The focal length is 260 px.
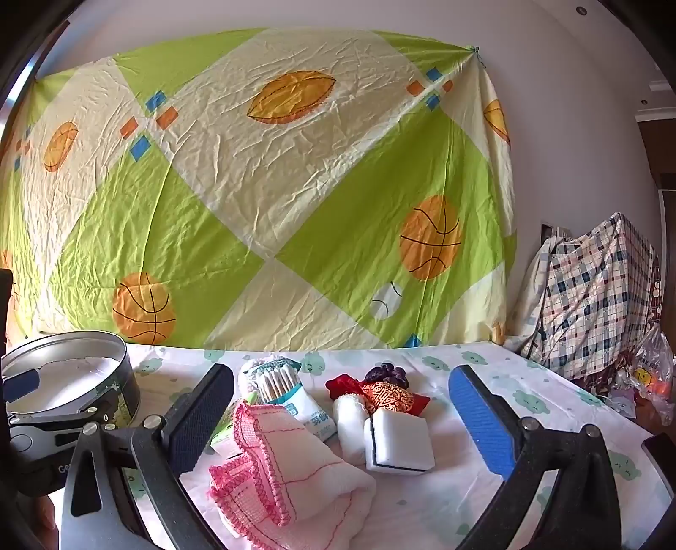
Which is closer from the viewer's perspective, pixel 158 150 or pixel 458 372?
pixel 458 372

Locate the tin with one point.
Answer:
[72, 381]

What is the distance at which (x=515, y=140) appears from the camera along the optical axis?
1.542 ft

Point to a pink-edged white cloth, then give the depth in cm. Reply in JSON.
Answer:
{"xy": [287, 461], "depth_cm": 14.6}

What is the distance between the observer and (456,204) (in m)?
0.465

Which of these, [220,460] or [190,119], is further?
[190,119]

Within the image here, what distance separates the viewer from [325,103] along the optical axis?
1.211 ft

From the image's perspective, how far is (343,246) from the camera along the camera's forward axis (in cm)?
45.2

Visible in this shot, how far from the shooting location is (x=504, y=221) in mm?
466

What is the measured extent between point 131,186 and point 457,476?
61.2 centimetres

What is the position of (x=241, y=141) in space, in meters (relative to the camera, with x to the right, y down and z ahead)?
(-0.163, -0.247, 0.353)

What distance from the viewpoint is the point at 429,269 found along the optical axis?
0.479 metres

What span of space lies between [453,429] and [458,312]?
308mm

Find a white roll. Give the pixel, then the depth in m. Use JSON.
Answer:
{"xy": [349, 423], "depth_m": 0.231}

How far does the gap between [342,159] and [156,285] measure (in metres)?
0.387

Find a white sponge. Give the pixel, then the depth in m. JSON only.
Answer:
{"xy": [399, 440], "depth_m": 0.188}

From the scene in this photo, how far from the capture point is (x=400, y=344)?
503 millimetres

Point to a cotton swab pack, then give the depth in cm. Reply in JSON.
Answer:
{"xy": [287, 391], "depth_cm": 25.2}

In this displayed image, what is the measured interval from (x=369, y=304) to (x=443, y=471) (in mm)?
325

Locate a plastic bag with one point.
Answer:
(647, 377)

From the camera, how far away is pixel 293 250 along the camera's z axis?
16.68 inches

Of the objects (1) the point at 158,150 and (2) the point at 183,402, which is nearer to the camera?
(2) the point at 183,402

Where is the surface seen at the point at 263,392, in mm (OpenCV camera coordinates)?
(-81, 106, 248)
